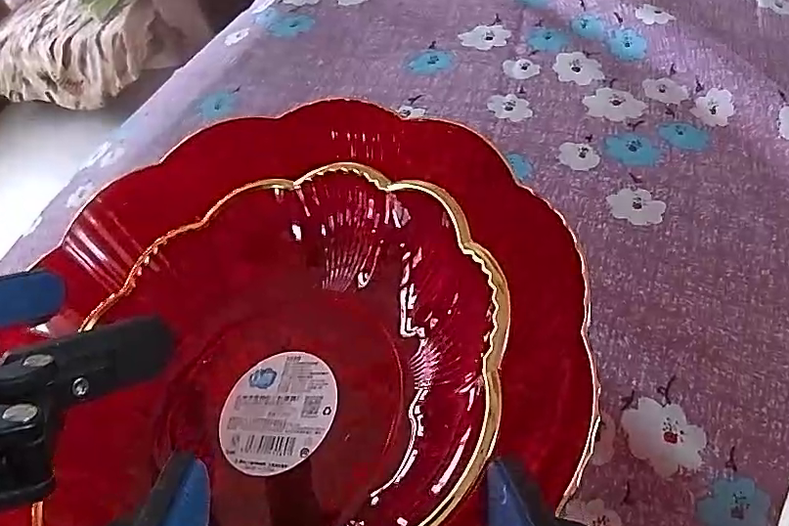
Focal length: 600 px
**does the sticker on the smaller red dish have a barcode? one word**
Yes

**Planning a pinch grasp: is the white label seen at (314, 377) narrower than the 0.07 meters finger gap? Return a boolean.**
True

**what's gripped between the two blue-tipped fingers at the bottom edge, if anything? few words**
nothing clearly gripped

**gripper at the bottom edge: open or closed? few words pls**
open, fingers apart

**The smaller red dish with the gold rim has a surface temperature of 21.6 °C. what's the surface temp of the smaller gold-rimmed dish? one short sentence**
Its surface temperature is 21.6 °C.

